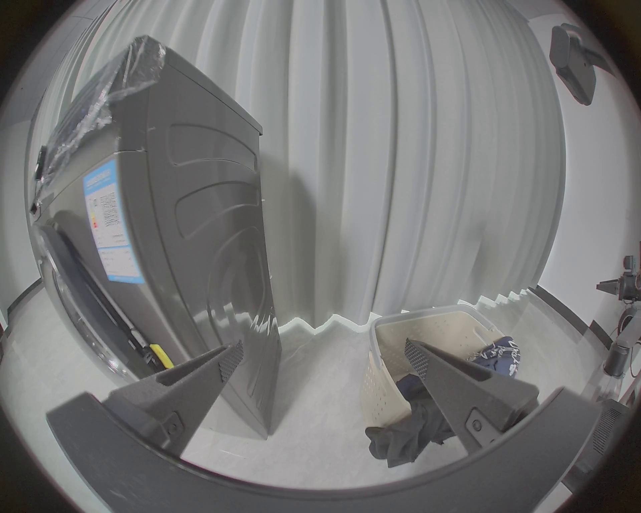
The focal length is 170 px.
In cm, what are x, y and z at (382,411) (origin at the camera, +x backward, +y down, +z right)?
(-30.7, 36.4, 14.6)

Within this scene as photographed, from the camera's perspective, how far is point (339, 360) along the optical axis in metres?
0.67

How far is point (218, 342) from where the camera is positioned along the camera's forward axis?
223 millimetres

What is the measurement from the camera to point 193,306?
174mm

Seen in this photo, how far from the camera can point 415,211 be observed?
2.062 ft

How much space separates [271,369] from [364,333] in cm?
49.3

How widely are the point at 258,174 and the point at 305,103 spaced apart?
0.33 metres

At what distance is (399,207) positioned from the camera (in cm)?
66.3

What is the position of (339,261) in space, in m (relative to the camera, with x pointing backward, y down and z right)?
(-0.769, 0.024, 0.087)

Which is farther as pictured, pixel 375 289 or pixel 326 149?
pixel 375 289

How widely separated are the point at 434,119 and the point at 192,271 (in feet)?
2.83

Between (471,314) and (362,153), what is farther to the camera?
(362,153)

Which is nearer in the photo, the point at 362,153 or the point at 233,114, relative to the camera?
the point at 233,114

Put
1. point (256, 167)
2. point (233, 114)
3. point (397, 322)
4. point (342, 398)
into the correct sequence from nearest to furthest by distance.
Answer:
point (233, 114) → point (256, 167) → point (397, 322) → point (342, 398)

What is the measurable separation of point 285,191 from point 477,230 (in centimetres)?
92.1

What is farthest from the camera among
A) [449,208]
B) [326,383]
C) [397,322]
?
[449,208]

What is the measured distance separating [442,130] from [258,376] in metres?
1.09

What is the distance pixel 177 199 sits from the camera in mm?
146

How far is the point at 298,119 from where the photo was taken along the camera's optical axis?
20.02 inches

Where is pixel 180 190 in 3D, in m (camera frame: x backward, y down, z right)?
(-0.149, -0.070, -0.150)

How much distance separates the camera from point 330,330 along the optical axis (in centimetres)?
82.8

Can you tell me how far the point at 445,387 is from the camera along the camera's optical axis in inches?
2.21

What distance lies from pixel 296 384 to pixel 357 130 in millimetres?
977
